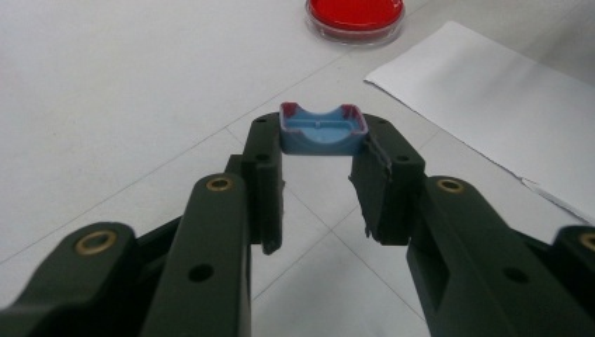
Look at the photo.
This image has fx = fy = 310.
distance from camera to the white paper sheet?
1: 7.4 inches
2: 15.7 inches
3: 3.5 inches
1

